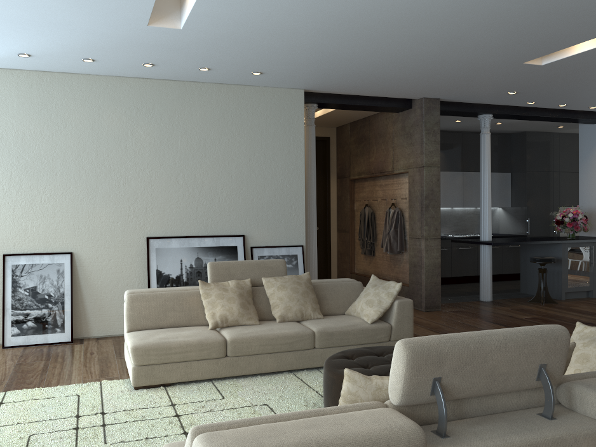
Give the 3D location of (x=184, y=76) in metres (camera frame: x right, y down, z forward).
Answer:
(-1.31, -1.70, 6.48)

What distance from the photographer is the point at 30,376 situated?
488 cm

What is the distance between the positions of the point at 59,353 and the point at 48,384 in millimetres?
1065

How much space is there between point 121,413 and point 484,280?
641cm

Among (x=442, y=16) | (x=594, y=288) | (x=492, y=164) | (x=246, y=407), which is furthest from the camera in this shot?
(x=492, y=164)

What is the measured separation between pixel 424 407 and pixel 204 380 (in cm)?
287

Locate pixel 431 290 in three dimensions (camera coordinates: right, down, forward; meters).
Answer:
(1.87, 0.94, 7.96)

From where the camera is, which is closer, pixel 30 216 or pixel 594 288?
pixel 30 216

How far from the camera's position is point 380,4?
4296mm

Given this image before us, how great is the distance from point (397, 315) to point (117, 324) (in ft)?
10.7

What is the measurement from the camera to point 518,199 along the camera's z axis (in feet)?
38.0

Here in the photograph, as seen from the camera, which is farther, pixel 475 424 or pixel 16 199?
pixel 16 199

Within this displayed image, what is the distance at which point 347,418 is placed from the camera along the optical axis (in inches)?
78.0

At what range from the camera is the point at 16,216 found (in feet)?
20.0

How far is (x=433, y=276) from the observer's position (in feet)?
26.1

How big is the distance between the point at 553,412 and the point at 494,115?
728cm

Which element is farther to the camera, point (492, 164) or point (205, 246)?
point (492, 164)

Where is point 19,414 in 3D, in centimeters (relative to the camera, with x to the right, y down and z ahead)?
(-195, 134, 392)

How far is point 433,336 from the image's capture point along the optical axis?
2.15 meters

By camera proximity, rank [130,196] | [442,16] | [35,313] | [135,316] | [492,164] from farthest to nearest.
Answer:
[492,164] → [130,196] → [35,313] → [135,316] → [442,16]

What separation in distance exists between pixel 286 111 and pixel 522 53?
9.30 feet

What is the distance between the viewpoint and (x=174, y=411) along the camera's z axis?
3.97m

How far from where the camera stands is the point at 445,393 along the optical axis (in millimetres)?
2165
